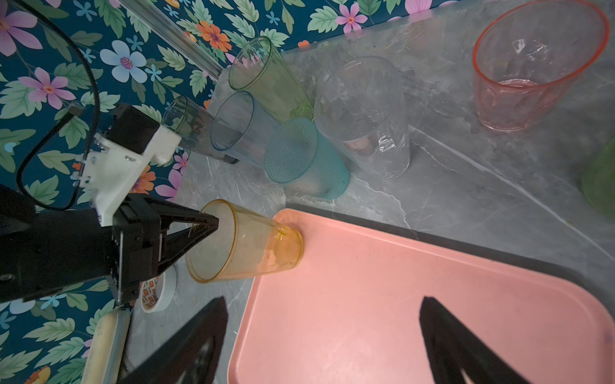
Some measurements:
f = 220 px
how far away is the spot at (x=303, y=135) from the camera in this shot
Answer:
24.7 cm
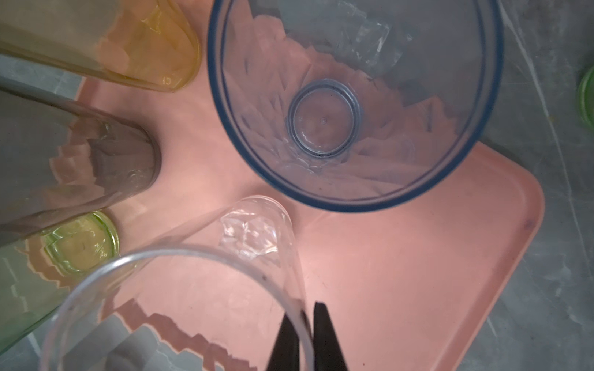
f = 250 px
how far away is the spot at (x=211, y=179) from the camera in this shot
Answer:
21.5 cm
